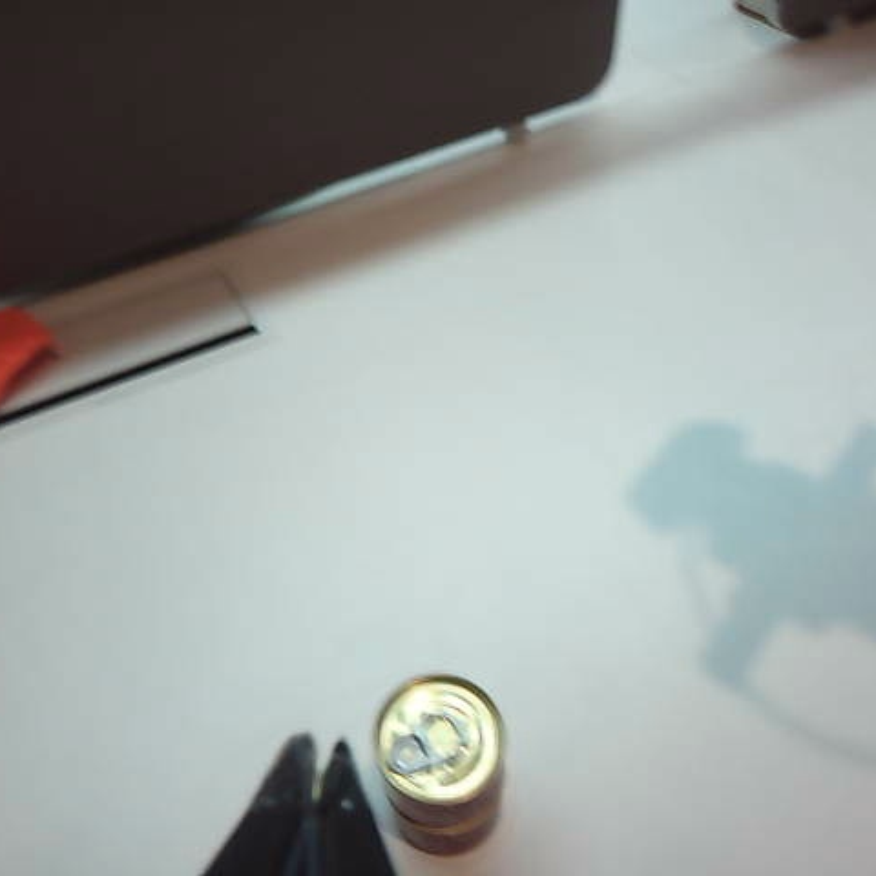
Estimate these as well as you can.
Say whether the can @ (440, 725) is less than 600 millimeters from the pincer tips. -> Yes.
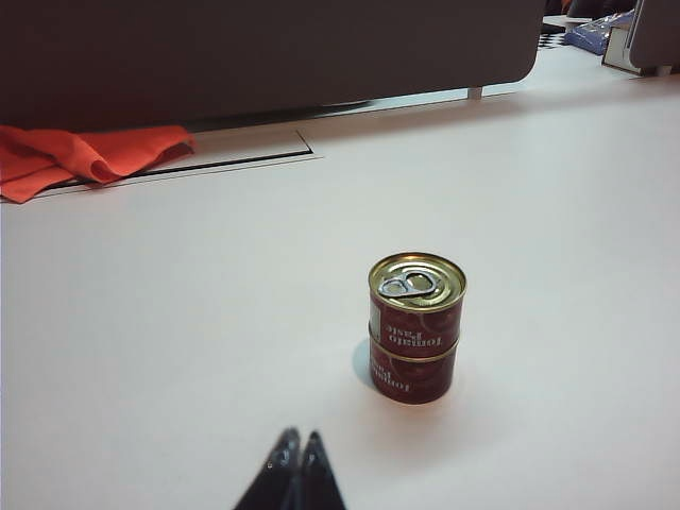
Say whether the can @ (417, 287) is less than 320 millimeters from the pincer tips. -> Yes.
